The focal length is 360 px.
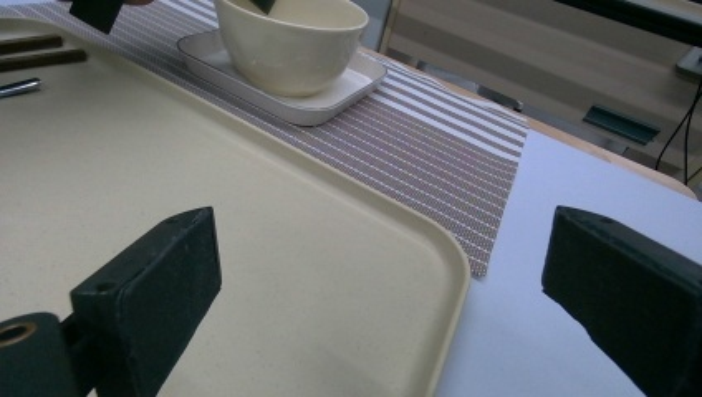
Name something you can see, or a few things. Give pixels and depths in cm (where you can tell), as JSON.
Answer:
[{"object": "beige tray", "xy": [166, 166], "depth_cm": 20.4}, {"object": "white rectangular plate", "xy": [346, 88]}, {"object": "metal handle", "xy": [17, 88]}, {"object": "striped placemat", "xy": [431, 141], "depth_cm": 30.2}, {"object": "cream bowl", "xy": [290, 45], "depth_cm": 25.7}]

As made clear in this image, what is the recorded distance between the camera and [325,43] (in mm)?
260

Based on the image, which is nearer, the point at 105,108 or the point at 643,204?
the point at 105,108

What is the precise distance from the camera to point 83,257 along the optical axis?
0.151 m

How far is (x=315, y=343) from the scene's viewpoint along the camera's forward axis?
5.75 inches

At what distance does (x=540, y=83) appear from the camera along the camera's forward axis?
125.0cm

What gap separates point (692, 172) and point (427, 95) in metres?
1.289

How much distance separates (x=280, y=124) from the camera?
0.878 feet

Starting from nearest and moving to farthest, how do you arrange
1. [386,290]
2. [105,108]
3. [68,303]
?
[68,303] < [386,290] < [105,108]

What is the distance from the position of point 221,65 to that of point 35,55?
0.125 meters

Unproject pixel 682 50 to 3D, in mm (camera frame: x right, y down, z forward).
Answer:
(948, -421, 1023)

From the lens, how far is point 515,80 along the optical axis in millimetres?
1285

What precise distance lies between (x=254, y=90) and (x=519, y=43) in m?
1.233

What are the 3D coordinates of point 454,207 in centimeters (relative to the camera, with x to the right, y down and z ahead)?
(7.0, 0.6, 24.1)

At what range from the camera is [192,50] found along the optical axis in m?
0.308

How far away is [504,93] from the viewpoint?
1.329 m

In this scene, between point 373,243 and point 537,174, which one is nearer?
point 373,243

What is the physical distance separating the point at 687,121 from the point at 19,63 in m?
1.519
